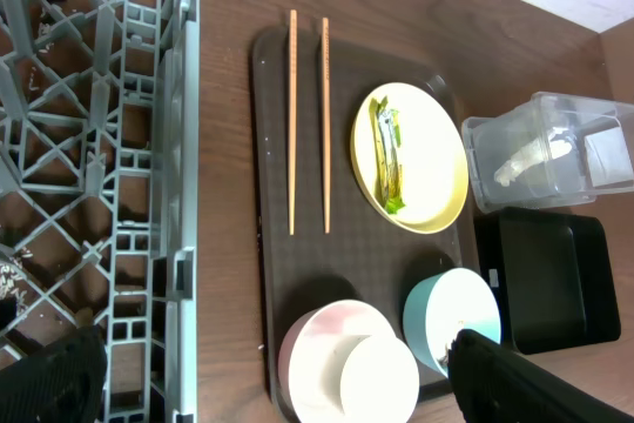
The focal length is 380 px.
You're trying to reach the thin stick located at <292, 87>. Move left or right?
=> Right.
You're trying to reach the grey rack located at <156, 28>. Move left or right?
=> Left.
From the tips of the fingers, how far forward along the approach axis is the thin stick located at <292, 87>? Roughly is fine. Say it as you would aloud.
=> Thirty-four centimetres.
